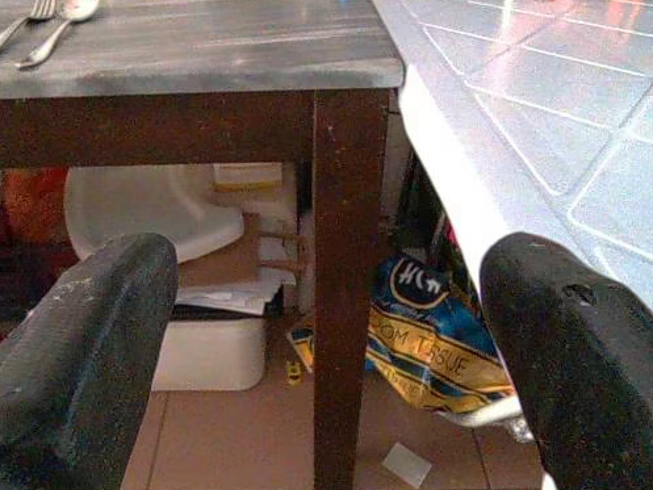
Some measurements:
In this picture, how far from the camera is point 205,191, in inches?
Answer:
39 inches
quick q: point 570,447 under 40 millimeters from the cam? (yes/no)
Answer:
no
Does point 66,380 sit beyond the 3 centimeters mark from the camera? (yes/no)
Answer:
yes
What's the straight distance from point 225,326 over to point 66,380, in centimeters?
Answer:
84 centimeters
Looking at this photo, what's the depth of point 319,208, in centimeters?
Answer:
49 centimeters
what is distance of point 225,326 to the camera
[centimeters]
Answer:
88 centimeters
